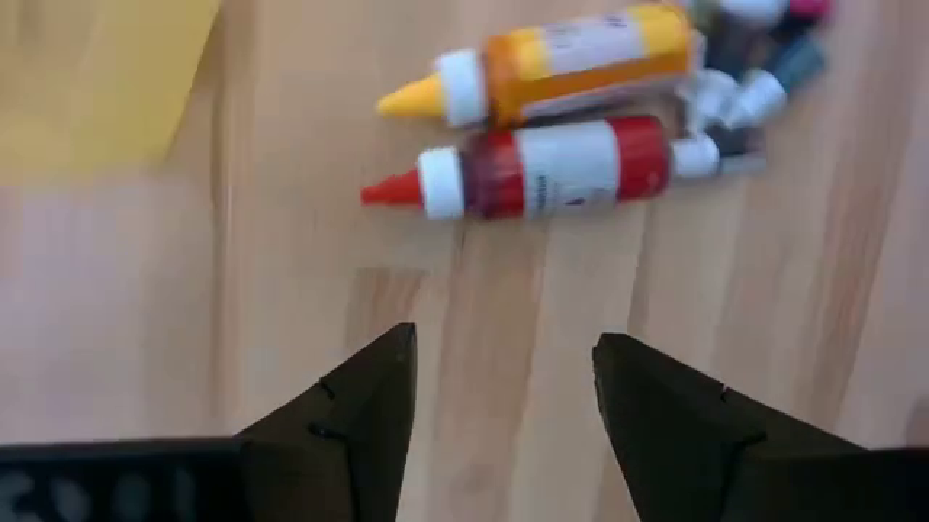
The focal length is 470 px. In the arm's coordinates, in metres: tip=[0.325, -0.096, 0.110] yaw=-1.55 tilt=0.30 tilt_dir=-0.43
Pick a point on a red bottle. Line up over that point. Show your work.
Red bottle: pixel (559, 166)
Going straight down, the gripper lands at: (461, 291)
Gap right in the picture ≈ 0.033 m
Gap up in the picture ≈ 0.051 m
Picture right, in the arm's axes = (cos(yaw), sin(yaw)) = (cos(-1.55), sin(-1.55)) = (0.021, -1.000)
Picture up, in the arm's axes = (-sin(yaw), cos(yaw)) = (1.000, 0.021)
Move = gap right * picture right + gap up * picture up = 0.033 * (0.021, -1.000) + 0.051 * (1.000, 0.021) = (0.052, -0.032) m
New position = tip + move = (0.325, -0.096) + (0.052, -0.032) = (0.377, -0.128) m
Distance to move = sqrt(0.052^2 + (-0.032)^2) = 0.061 m
Lined up already (within 0.02 m)? 0.061 >= 0.02, so no
